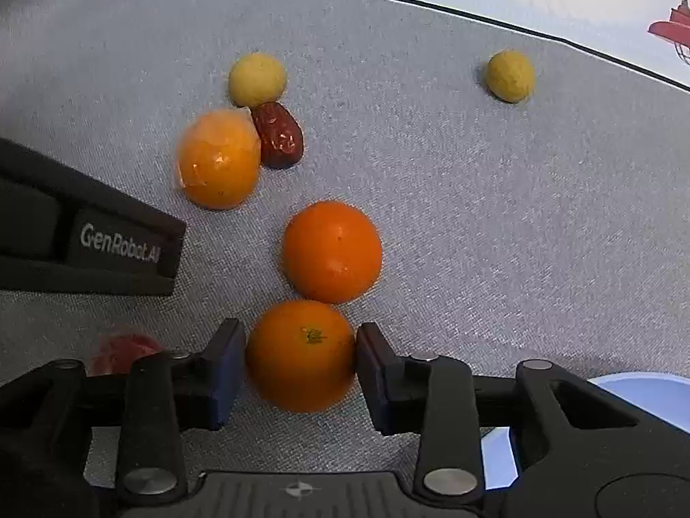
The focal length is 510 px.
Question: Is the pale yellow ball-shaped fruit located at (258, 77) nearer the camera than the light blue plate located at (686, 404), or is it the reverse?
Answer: the light blue plate

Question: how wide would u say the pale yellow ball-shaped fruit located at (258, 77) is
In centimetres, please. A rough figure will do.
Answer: 3 centimetres

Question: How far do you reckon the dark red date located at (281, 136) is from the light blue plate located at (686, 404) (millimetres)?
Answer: 204 millimetres

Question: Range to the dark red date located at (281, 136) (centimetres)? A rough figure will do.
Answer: 22 centimetres

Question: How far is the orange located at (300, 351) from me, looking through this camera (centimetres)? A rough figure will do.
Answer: 13 centimetres

